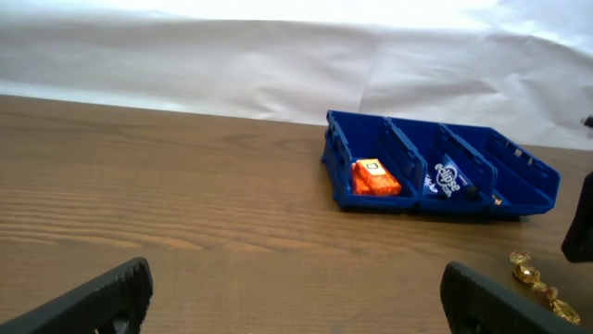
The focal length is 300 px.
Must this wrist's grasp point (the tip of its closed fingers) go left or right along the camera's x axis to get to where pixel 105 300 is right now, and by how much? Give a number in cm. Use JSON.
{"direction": "left", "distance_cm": 4.9}

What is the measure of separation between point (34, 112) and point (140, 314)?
60.0 cm

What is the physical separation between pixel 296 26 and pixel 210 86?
0.195 metres

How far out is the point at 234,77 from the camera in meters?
0.570

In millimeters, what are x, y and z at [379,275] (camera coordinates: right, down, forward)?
(95, 114, 319)

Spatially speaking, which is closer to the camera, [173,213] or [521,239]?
[173,213]

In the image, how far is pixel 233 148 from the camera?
0.507 m

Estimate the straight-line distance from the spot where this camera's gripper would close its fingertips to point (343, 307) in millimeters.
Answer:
214

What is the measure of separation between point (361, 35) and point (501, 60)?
0.916ft

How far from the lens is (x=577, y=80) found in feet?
1.970

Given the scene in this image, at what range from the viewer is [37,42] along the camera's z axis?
52.2 centimetres

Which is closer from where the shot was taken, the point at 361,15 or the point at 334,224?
the point at 334,224

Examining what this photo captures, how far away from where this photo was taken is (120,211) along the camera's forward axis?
34.9 cm

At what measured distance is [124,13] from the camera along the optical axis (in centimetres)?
50.5

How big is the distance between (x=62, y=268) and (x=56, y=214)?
8.4 centimetres

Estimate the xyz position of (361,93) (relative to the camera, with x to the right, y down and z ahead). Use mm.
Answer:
(141, -146, 588)

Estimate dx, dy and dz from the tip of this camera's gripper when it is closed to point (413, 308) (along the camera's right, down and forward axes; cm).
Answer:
(12.0, 10.1, 19.3)

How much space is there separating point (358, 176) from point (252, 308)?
221 mm

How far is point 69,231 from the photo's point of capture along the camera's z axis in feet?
1.028

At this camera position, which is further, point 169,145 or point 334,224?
point 169,145

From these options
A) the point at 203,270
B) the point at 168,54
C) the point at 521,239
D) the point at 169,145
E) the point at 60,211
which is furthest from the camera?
the point at 168,54

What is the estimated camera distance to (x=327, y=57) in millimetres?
547

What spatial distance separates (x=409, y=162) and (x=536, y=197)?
189 mm

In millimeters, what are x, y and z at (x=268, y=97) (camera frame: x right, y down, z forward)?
(-43, -138, 593)

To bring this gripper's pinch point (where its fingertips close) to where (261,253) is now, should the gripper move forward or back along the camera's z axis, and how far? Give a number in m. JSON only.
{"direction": "forward", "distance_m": 0.227}

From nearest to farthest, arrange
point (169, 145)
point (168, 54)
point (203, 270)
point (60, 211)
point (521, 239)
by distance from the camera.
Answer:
point (203, 270) < point (60, 211) < point (521, 239) < point (169, 145) < point (168, 54)

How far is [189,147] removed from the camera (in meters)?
0.491
